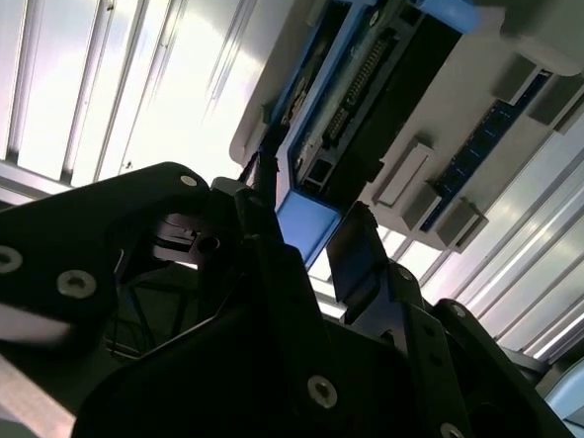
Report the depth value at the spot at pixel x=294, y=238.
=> 14.4 cm
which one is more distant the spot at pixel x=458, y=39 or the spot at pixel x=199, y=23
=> the spot at pixel x=199, y=23
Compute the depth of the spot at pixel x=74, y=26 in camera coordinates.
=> 24.6 cm
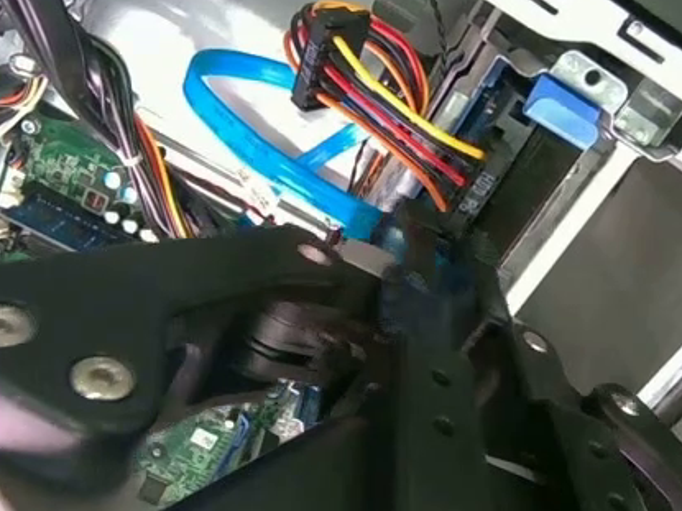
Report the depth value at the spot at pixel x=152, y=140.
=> 25.4 cm
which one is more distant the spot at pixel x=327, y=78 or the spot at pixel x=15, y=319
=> the spot at pixel x=327, y=78
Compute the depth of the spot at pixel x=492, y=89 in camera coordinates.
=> 15.4 cm
